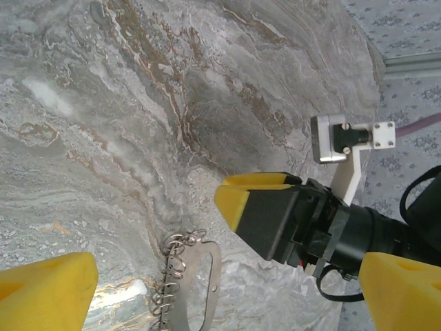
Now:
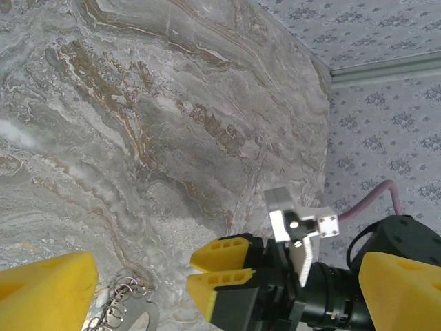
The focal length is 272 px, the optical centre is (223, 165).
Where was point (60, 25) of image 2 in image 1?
out of view
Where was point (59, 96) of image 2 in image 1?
[102, 60]
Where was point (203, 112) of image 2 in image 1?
[253, 93]
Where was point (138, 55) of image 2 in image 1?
[190, 20]
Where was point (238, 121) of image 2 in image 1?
[287, 107]
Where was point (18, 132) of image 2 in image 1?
[56, 97]
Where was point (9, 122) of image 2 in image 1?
[47, 85]
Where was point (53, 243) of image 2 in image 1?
[85, 226]
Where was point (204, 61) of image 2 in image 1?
[259, 35]
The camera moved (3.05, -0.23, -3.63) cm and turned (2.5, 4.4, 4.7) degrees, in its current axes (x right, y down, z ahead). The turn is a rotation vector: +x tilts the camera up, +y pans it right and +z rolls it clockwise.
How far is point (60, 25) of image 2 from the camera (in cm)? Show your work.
In image 1: out of view, so can't triangulate
Estimated depth: about 23.2 cm
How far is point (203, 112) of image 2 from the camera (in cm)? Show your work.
In image 1: (253, 93)
Lens distortion: small
With the camera's turn undone = (253, 93) rotated by (-2.5, -4.4, -4.7) degrees = (226, 105)
Disparity in x = 226 - 203 = 23 px
Pixels from centre = 226 - 223 = 3 px
Depth = (focal length * move right - pixels from centre * move ahead) / disparity = (272 * 3.05 - 3 * (-3.63)) / 23 = (829.6 - (-10.89)) / 23 = 840.49 / 23 = 36.5 cm
